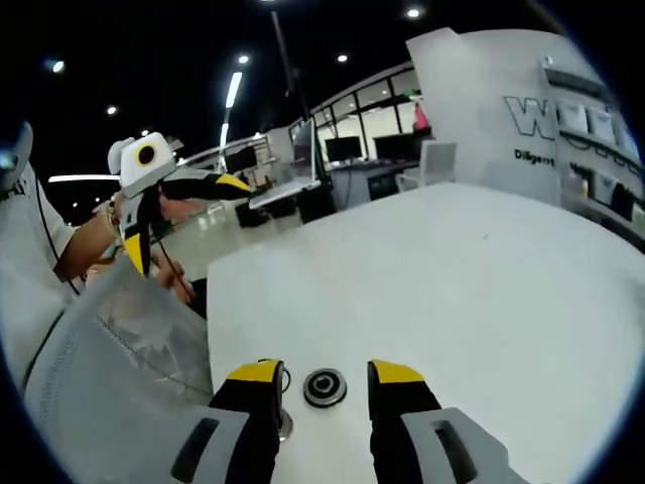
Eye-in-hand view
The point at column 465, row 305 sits 24.6 cm from the camera.
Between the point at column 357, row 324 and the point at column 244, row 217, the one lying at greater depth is the point at column 244, row 217.
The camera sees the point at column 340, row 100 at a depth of 340.6 cm.
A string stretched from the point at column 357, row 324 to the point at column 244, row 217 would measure 376.2 cm.
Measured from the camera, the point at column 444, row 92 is 136.2 cm away.
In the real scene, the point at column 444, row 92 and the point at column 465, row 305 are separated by 222.5 cm, point to point.
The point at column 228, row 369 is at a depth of 22.9 cm.
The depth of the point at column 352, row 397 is 17.7 cm.
